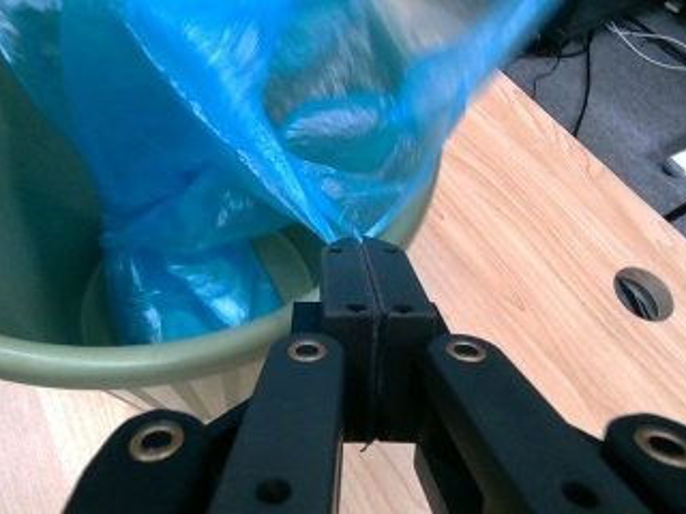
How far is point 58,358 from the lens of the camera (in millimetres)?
92

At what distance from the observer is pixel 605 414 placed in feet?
1.122

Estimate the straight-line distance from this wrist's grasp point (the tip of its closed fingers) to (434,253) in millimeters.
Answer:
285

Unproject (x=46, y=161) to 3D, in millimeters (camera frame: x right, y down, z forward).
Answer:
(-159, -51, 237)

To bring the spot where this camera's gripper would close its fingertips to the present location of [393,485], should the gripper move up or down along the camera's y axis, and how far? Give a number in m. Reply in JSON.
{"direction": "down", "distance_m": 0.135}

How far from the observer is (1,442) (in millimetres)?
267

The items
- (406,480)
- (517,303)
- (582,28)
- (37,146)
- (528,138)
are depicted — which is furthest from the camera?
(582,28)

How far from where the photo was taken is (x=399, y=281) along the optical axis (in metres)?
0.093

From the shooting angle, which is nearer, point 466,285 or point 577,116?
point 466,285

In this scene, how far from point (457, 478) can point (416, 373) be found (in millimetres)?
17

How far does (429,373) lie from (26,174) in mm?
243

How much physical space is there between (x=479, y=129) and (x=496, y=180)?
0.066 meters

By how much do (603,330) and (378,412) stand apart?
35.5cm

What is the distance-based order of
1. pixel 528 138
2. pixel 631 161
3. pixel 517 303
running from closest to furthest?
pixel 517 303 < pixel 528 138 < pixel 631 161

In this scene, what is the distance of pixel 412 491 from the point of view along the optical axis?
11.54 inches

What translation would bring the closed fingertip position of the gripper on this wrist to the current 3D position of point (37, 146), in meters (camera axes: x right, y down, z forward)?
(-0.159, -0.066, 0.117)

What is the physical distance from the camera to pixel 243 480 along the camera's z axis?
0.049 meters

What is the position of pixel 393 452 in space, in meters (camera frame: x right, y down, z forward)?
(0.032, 0.127, 0.303)

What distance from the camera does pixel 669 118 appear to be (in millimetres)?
1533

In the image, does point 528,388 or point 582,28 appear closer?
point 528,388

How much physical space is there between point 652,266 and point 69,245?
1.500 feet

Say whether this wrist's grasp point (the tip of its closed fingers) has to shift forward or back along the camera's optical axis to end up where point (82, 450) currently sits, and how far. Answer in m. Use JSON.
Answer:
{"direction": "forward", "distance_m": 0.160}

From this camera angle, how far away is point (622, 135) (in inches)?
57.32

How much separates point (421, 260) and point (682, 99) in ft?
5.504

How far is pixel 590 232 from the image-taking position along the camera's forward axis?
1.398 ft

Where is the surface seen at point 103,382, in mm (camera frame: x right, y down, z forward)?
(-48, 25, 90)

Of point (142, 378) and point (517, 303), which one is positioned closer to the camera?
point (142, 378)
